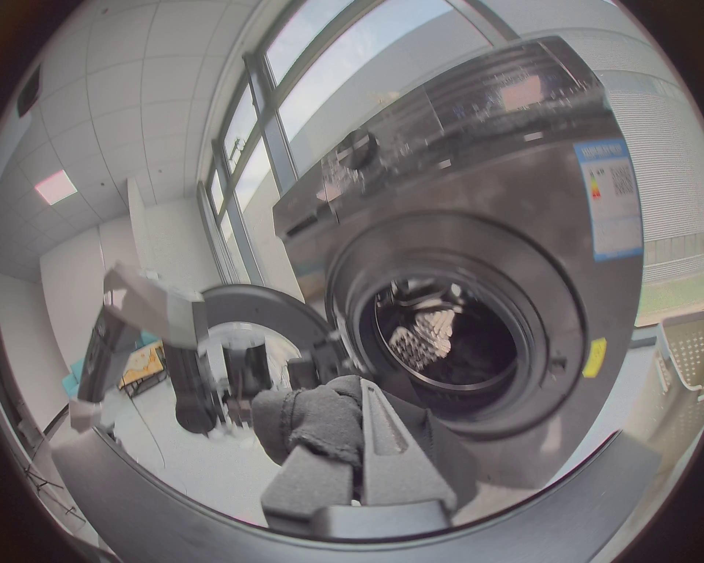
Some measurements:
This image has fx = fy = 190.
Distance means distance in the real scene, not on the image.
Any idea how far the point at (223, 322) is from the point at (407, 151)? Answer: 43.5 centimetres.
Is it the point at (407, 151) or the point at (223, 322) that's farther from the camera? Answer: The point at (223, 322).
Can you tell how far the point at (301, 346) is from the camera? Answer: 37.8 centimetres.
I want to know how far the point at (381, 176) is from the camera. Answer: 21.9 centimetres.
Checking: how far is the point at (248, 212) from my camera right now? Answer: 213.7 centimetres.
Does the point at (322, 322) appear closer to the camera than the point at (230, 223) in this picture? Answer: Yes.
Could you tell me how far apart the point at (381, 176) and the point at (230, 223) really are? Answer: 305.7 centimetres.
